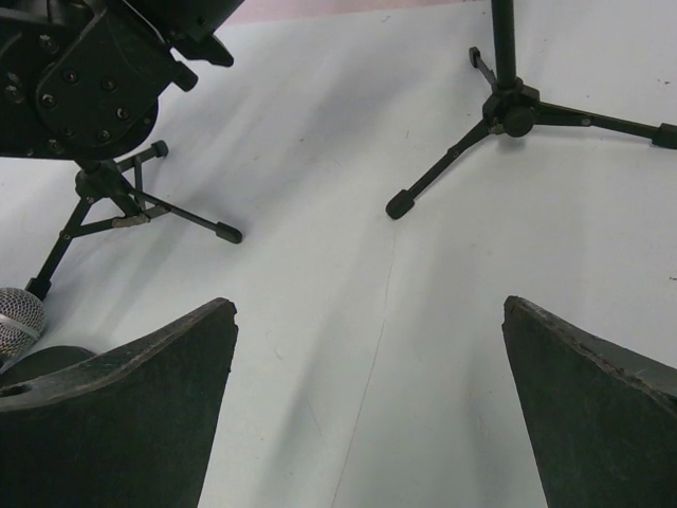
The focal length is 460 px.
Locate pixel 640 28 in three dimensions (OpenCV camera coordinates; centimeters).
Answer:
(27.8, -20.8, 39.6)

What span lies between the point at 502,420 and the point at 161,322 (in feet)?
0.83

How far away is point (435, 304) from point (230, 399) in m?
0.14

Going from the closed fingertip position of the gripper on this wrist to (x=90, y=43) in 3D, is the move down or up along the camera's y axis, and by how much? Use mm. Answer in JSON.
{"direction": "up", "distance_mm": 99}

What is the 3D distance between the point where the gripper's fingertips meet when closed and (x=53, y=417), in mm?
97

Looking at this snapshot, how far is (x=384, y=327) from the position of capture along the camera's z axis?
11.48 inches

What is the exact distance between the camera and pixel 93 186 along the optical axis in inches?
15.08

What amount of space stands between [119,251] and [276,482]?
26.8 cm

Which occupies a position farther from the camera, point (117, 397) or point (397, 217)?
point (397, 217)

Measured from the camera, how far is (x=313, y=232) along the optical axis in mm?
363

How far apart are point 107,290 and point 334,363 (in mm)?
223

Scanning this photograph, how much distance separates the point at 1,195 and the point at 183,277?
0.34 meters

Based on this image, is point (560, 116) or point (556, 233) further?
point (560, 116)

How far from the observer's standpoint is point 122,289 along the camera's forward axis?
39.1 cm

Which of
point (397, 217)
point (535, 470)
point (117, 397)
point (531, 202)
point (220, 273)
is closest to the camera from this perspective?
point (117, 397)

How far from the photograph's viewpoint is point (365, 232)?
0.35 metres

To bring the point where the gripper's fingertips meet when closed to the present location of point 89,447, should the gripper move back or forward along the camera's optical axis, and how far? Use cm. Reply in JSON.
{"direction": "back", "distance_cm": 7.4}

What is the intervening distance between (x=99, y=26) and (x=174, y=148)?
336 mm

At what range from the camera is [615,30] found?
0.41 metres

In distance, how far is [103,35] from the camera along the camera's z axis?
18.4cm

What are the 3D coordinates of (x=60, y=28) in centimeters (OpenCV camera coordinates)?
(-10.8, -8.9, 18.5)

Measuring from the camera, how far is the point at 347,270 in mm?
330

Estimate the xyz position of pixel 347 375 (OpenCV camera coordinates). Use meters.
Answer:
(0.006, 0.074, 0.279)

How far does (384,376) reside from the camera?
27.1 centimetres

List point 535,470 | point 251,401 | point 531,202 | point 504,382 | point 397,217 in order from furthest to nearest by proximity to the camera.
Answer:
point 397,217, point 531,202, point 251,401, point 504,382, point 535,470

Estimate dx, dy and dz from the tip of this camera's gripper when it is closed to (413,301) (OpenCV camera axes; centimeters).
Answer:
(3.9, 1.3, 14.8)
